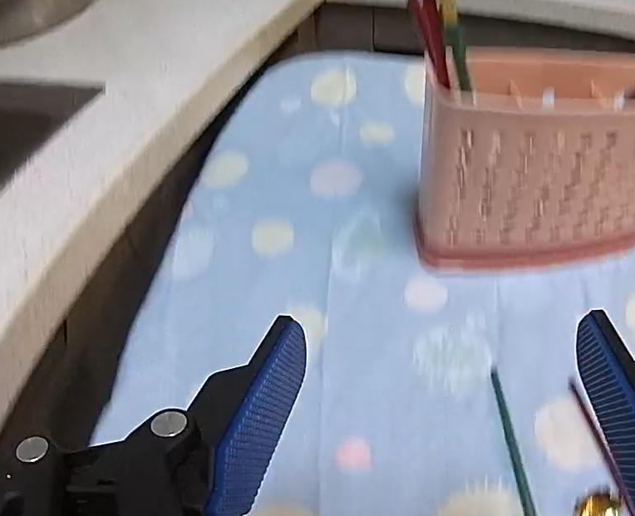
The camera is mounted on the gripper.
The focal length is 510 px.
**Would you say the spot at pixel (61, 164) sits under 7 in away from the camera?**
No.

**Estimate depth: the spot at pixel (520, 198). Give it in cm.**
31.1 cm.

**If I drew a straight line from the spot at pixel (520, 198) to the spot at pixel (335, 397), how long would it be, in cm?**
17.4 cm.

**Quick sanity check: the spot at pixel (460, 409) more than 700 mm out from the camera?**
No.

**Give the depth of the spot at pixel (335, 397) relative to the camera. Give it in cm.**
30.8 cm.

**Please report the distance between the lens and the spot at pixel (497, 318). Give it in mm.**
333 mm.

